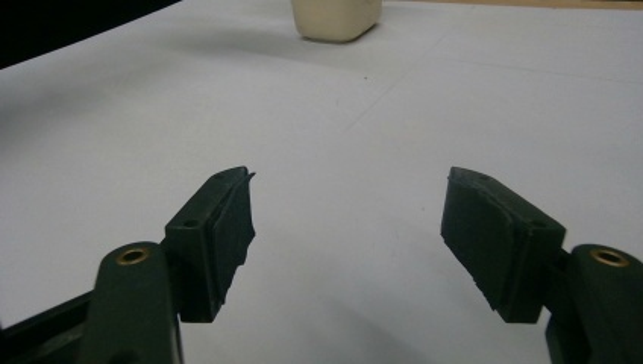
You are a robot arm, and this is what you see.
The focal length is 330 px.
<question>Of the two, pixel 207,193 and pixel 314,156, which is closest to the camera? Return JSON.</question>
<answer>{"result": "pixel 207,193"}</answer>
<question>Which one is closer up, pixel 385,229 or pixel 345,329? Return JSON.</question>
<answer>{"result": "pixel 345,329"}</answer>
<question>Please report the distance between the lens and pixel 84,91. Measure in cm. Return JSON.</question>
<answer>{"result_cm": 35.2}</answer>
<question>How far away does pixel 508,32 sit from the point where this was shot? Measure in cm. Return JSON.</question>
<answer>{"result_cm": 31.3}</answer>
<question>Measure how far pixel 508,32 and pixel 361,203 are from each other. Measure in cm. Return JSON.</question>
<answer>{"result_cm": 25.7}</answer>
